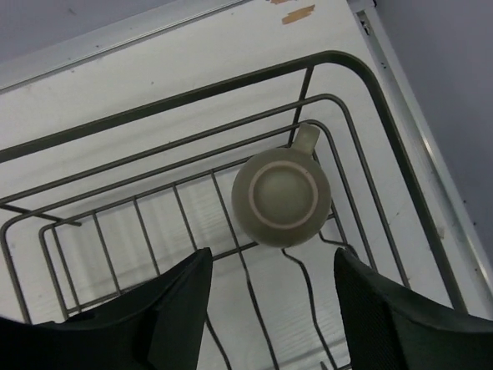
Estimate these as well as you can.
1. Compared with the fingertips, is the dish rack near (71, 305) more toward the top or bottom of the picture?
bottom
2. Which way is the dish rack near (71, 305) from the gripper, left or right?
left
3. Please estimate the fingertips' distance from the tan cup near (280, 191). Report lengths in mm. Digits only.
49
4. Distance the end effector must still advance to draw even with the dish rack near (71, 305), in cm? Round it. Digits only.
2
